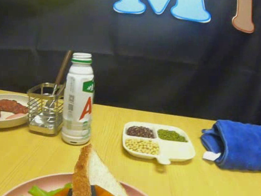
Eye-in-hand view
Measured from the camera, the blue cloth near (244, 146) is 37.5 centimeters away.
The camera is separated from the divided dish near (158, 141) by 43.4 centimeters.
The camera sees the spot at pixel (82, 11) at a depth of 70.1 centimeters.
